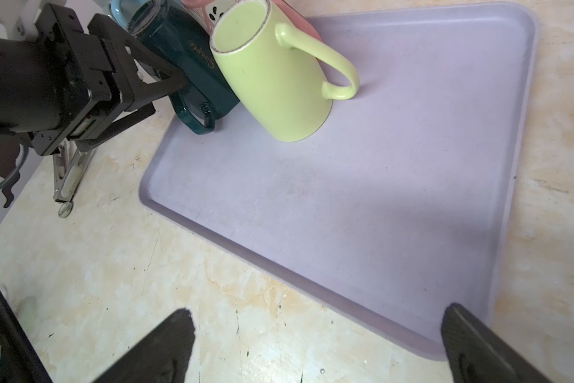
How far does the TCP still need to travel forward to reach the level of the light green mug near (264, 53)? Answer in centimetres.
14.8 cm

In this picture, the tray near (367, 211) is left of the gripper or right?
right

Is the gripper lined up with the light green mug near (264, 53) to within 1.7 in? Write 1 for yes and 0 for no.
0

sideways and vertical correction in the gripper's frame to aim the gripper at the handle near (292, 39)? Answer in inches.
left by 0.8 in, up by 3.4 in

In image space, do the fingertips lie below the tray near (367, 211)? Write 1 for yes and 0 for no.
1

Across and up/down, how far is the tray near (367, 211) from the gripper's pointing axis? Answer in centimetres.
right by 4.0 cm, down by 3.5 cm

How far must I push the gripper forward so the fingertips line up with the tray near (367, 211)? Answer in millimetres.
120 mm

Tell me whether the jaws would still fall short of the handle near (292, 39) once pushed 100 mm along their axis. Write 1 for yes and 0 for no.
1

